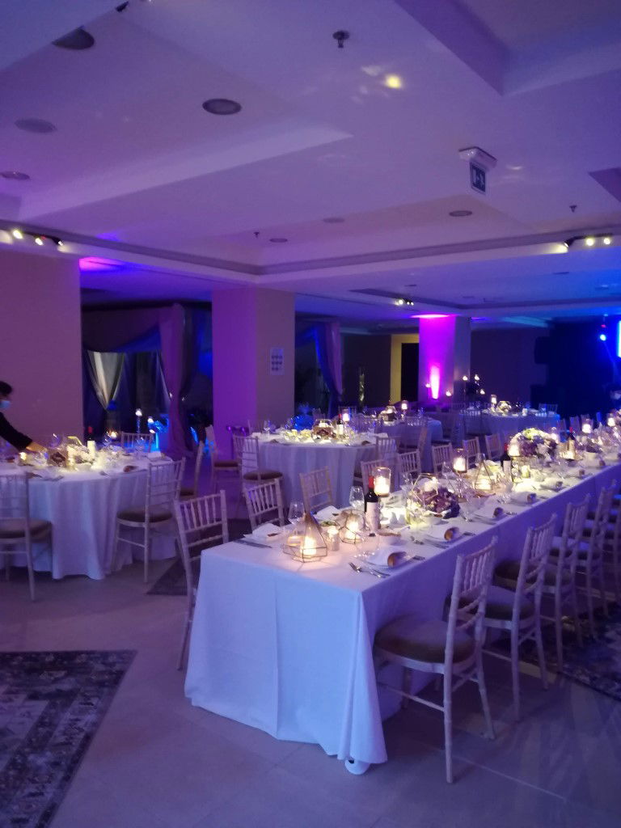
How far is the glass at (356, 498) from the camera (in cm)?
361.2
